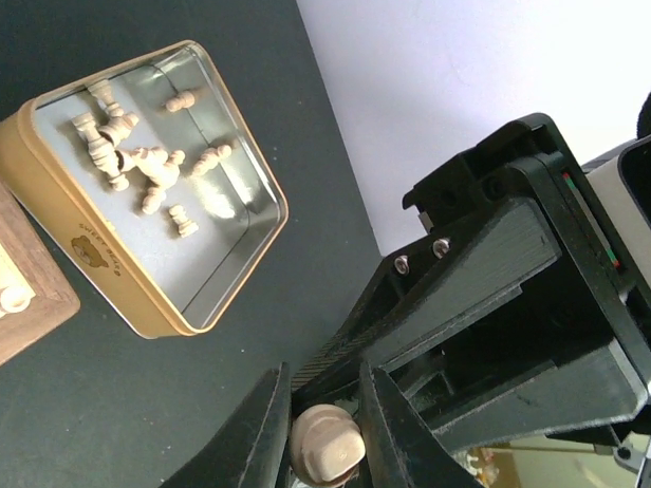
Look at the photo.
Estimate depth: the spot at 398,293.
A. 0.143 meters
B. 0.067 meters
A
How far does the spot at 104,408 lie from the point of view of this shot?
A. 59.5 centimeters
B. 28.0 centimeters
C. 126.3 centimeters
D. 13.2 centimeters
B
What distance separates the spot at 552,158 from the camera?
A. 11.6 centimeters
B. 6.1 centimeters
A
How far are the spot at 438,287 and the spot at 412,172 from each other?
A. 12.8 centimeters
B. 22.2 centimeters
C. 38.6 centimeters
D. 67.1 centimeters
D
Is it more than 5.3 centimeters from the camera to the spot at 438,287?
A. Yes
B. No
A
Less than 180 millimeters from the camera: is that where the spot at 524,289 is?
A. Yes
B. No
A
